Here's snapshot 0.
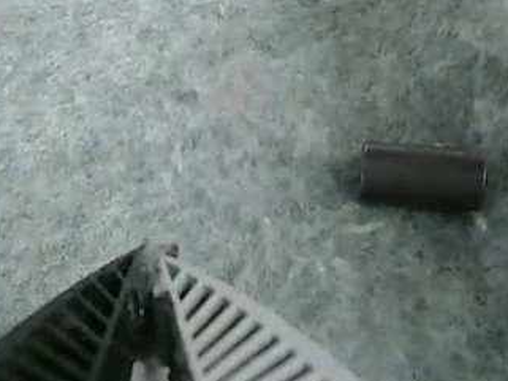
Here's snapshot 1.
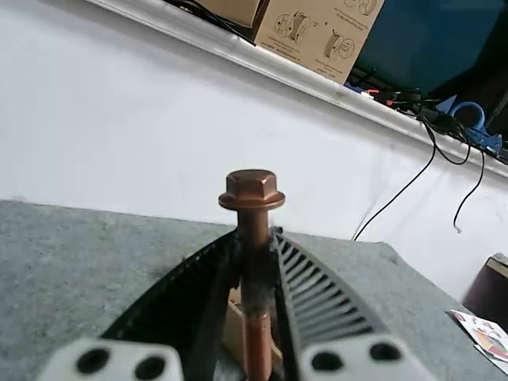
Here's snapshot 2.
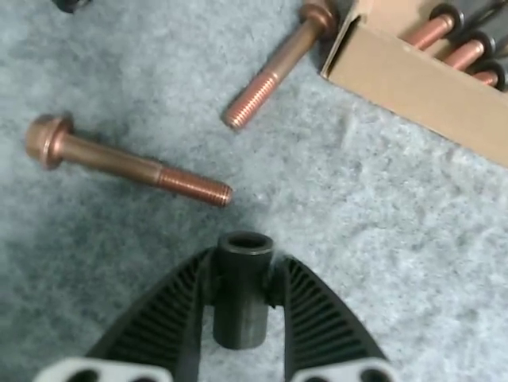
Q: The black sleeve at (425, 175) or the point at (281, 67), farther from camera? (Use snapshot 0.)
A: point at (281, 67)
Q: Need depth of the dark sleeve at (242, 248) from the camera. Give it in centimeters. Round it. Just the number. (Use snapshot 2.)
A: 11
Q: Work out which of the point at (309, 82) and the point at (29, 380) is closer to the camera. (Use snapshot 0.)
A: point at (29, 380)
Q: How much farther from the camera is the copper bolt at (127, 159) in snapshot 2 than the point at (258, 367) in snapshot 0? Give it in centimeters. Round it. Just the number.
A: 4
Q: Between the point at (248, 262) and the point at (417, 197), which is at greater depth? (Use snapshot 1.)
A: point at (417, 197)
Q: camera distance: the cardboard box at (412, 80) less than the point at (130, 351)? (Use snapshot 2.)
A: no
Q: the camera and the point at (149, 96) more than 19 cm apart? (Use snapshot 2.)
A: no
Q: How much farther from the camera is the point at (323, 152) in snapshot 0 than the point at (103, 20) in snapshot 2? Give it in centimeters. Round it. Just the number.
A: 8
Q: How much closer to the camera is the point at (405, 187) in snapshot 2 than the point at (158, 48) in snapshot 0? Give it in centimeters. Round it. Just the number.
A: 11
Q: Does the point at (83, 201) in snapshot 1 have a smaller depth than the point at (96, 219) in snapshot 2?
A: no
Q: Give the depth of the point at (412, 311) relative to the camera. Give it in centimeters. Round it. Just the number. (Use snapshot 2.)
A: 14
